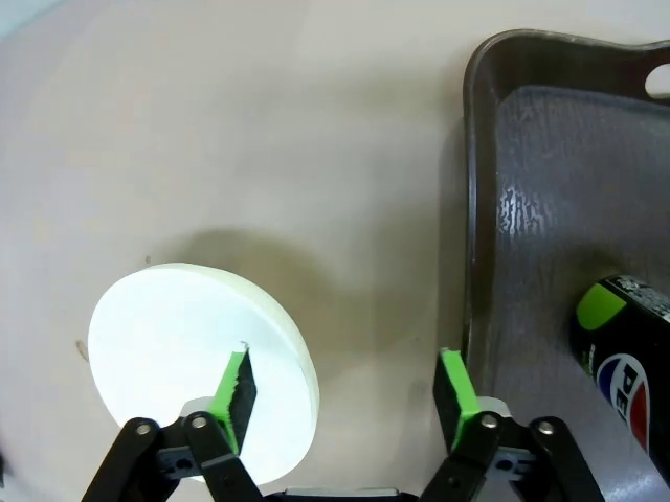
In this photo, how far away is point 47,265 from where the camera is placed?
20.1cm

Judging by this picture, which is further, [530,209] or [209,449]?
[530,209]

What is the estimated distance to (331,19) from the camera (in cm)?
14.8

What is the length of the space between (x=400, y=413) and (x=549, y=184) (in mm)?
139

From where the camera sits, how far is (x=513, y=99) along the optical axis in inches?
5.73

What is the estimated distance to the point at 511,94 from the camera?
0.477 ft

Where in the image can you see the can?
(618, 346)

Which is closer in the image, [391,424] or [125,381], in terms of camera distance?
[125,381]

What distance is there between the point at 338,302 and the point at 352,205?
0.047m

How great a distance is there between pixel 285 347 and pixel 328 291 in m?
0.050

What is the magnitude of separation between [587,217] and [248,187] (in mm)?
161

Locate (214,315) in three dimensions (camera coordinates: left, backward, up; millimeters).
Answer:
(47, -136, -21)

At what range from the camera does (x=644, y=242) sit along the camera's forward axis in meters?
0.150

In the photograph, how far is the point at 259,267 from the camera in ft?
0.594

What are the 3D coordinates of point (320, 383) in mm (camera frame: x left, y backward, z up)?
(10, -194, -66)

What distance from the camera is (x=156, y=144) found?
172mm

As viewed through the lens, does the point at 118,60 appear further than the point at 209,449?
Yes

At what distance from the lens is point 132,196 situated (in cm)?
18.1
